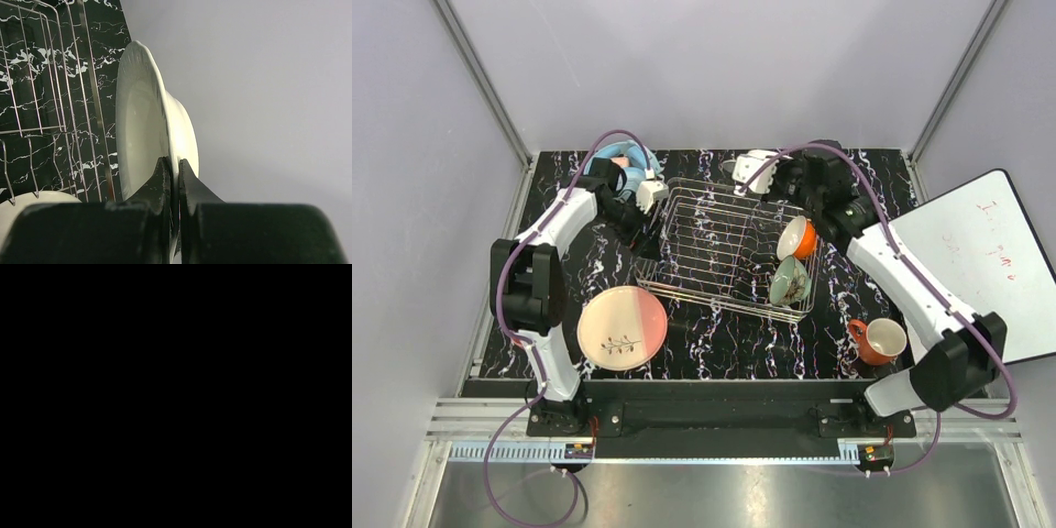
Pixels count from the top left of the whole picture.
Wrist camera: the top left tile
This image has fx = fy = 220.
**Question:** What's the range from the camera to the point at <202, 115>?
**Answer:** 54.2 centimeters or so.

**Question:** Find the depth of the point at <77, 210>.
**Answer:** Roughly 3.4 centimeters from the viewpoint.

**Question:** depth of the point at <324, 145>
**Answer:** About 42.3 centimeters from the camera.

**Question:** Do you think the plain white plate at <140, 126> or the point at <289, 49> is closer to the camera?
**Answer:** I'd say the plain white plate at <140, 126>.

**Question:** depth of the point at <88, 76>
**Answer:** It's roughly 45.5 centimeters from the lens.

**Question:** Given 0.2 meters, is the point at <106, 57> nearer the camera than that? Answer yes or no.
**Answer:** No.

